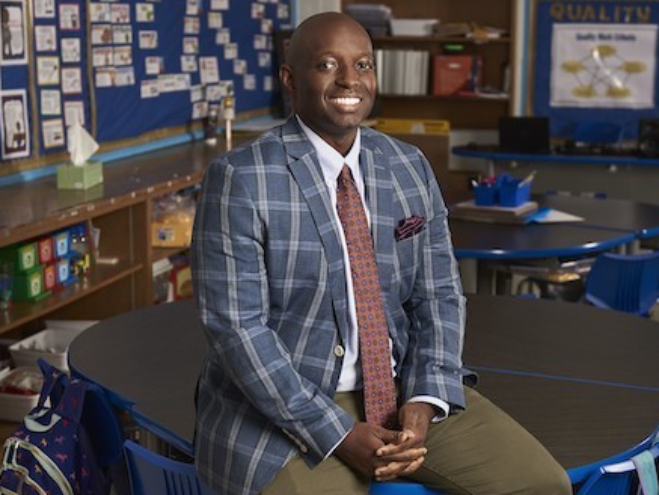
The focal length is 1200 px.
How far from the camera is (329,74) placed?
6.92ft

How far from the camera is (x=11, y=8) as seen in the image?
4.54m

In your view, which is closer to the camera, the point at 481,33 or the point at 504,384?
the point at 504,384

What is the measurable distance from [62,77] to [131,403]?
291cm

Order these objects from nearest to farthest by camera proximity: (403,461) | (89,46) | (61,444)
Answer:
(403,461)
(61,444)
(89,46)

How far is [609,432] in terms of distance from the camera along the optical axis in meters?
2.23

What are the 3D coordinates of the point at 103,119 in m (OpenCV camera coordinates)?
(-1.03, -0.58, 5.44)

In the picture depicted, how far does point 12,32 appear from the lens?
457cm

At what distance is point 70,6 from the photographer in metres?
5.06

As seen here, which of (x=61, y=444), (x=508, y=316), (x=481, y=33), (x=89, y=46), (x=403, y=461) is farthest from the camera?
(x=481, y=33)

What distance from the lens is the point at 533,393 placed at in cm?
246

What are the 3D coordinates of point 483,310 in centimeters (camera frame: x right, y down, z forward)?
(40, 16, 315)

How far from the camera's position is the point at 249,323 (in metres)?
2.03

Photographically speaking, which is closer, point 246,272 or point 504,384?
point 246,272

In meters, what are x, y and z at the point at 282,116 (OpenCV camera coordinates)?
(-0.30, -0.83, 7.57)

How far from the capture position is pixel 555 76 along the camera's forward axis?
26.1 feet

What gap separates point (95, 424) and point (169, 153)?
3516 millimetres

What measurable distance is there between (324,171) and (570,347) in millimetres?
921

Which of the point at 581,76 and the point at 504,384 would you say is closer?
the point at 504,384

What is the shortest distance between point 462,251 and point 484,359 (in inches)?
55.4

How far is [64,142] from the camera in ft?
16.5

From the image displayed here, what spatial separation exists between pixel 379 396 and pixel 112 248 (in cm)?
275

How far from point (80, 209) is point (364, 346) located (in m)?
2.18
